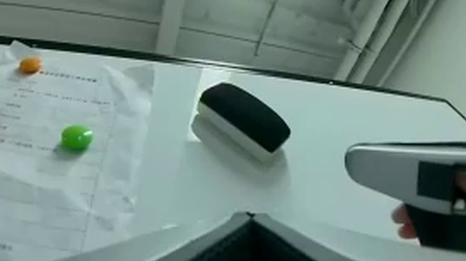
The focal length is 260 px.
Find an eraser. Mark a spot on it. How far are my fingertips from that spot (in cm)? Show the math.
Where the fingertips would meet: pixel (268, 212), depth ~ 11.0 cm
Eraser: pixel (238, 113), depth ~ 29.2 cm
Forward = object depth - fingertip depth = 29.2 - 11.0 = 18.2 cm
Right of the fingertips ~ -2.2 cm
Down from the fingertips ~ -3.1 cm
Distance = sqrt(forward**2 + right**2 + down**2) = sqrt(18.2**2 + (-2.2)**2 + (-3.1)**2) = 18.6 cm
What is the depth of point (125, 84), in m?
0.310
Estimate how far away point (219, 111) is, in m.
0.295
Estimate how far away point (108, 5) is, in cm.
133.5
